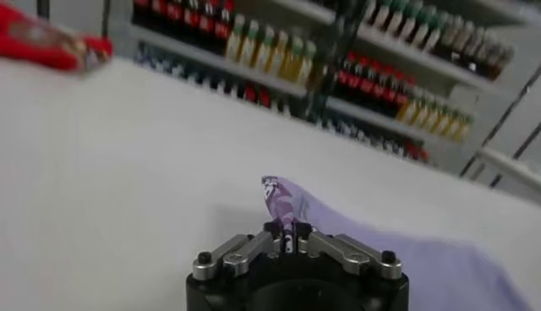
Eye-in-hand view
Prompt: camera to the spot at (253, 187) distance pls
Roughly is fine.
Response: The spot at (253, 187) has a depth from the camera of 34 cm.

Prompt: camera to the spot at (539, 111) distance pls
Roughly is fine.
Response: The spot at (539, 111) has a depth from the camera of 214 cm.

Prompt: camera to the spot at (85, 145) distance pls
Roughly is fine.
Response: The spot at (85, 145) has a depth from the camera of 29 cm.

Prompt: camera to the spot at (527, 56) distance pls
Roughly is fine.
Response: The spot at (527, 56) has a depth from the camera of 137 cm.

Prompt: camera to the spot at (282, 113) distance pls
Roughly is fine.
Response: The spot at (282, 113) has a depth from the camera of 147 cm.

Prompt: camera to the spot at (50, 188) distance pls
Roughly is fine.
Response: The spot at (50, 188) has a depth from the camera of 23 cm.

